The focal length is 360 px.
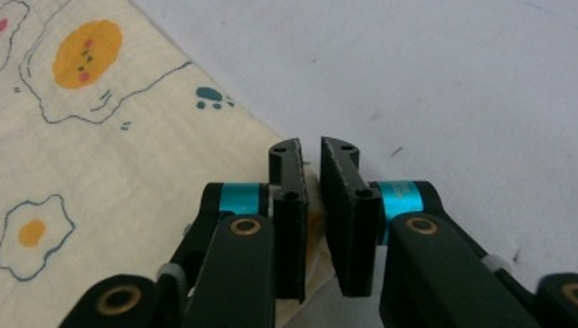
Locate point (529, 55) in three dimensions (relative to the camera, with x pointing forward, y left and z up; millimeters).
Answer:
(120, -79, 36)

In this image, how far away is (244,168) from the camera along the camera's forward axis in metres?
0.105

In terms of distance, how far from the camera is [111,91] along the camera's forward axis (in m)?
0.151

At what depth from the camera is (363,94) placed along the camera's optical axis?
0.412 ft

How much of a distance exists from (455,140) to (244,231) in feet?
0.252

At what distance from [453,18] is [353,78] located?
0.044 metres

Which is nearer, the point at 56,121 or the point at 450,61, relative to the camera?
the point at 450,61

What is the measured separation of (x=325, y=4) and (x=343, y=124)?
61mm

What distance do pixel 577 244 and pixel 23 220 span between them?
0.576ft

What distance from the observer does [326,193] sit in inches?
3.57

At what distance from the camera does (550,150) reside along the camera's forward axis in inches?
4.13

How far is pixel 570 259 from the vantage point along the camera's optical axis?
0.092 meters

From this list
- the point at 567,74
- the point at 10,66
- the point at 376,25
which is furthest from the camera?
the point at 10,66

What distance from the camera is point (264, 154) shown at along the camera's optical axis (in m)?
0.111

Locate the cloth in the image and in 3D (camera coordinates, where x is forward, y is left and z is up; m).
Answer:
(89, 164), at (0.135, 0.077, 0.000)

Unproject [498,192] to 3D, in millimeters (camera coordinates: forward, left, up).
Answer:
(102, -58, -8)

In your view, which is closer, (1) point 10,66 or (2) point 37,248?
(2) point 37,248

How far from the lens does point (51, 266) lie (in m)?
0.118
